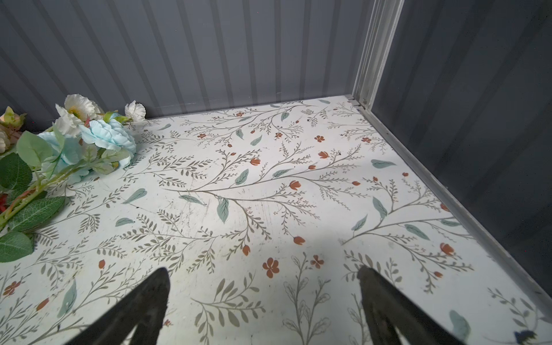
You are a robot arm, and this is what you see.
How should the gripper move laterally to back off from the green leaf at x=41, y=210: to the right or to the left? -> right
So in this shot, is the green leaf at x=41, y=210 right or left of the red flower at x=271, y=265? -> left
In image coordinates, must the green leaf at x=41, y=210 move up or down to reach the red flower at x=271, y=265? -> down
